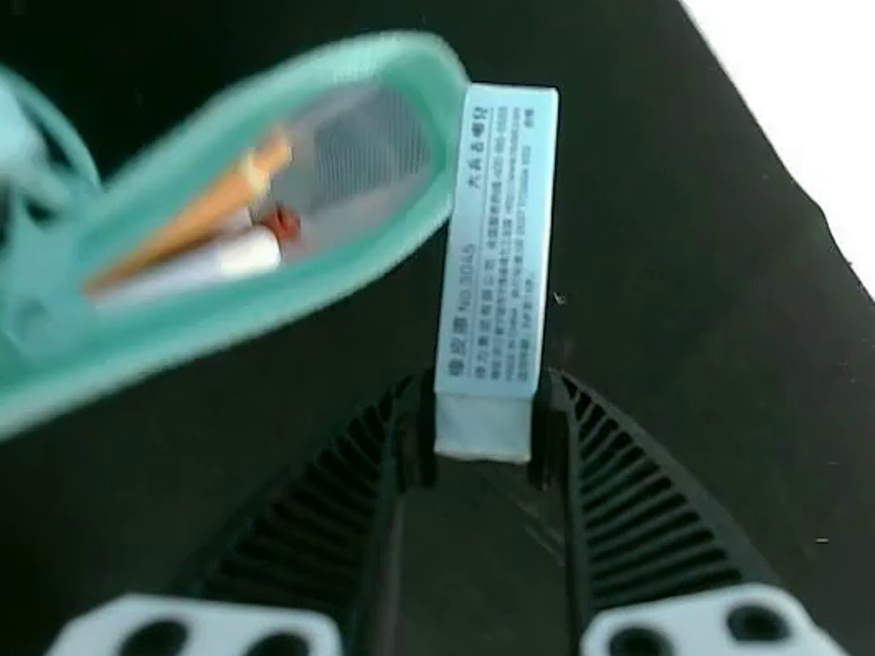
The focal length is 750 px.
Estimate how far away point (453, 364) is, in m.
0.130
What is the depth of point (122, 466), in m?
0.309
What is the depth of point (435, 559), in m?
0.369
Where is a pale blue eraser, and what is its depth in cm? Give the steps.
Pixel: (497, 237)
Edges: (480, 459), (511, 86)
Span in the image = √((511 - 480)² + (459 - 86)²) = 374 px
Actual span ≈ 6.9 cm
Depth = focal length × actual span / span in the image = 750 × 6.9 / 374 = 13.8 cm
